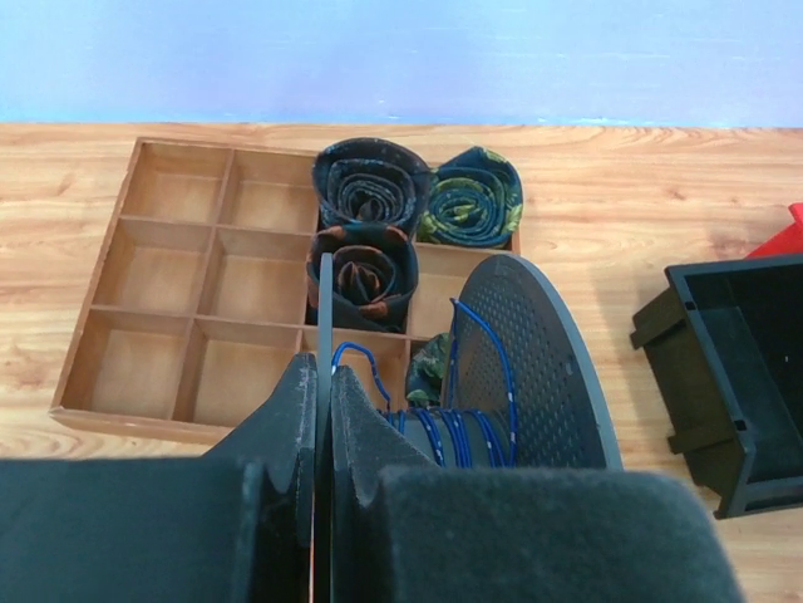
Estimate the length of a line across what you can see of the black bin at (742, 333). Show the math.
Real size ≈ 18.4 cm
Edge pixels: (734, 261), (757, 512)
Size in the image = √((757 − 734)² + (512 − 261)²) = 252 px
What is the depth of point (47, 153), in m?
0.548
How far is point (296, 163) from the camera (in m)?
0.503
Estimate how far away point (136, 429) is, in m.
0.399
